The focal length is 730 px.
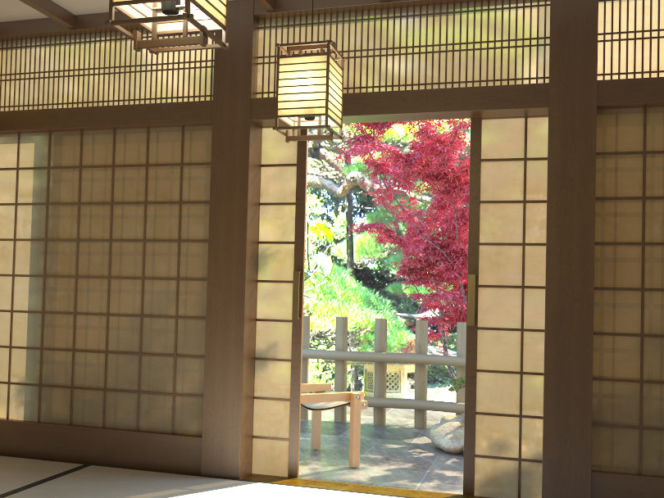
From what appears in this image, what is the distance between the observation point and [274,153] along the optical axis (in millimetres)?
4722

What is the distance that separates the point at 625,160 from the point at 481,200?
2.69ft

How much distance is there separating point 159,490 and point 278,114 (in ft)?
7.84

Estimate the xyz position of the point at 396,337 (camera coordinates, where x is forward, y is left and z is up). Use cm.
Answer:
(1051, -93, -128)

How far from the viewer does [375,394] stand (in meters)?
7.04

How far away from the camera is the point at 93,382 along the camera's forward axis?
4.86 metres

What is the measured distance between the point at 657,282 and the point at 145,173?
3.21 meters

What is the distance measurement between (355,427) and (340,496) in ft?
3.81

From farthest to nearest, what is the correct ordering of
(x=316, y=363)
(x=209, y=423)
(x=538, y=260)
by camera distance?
(x=316, y=363) → (x=209, y=423) → (x=538, y=260)

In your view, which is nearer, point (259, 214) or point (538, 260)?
point (538, 260)

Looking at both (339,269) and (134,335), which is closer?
(134,335)

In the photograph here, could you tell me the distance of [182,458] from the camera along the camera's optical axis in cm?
459

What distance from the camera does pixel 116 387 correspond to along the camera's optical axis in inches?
189

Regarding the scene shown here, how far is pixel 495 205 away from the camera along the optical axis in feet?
14.1

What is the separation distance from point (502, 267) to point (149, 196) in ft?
7.64

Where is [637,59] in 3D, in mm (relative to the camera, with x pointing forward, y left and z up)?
(4034, -1686, 1047)

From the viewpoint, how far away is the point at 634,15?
4.05 m

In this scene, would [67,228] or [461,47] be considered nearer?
[461,47]

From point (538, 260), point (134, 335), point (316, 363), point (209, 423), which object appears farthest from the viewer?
point (316, 363)

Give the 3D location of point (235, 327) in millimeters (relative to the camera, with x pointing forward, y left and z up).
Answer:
(4497, 597, -486)

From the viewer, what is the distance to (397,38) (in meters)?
4.43

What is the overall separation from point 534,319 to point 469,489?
3.52 feet

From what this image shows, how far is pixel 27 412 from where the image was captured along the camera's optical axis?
16.4 feet
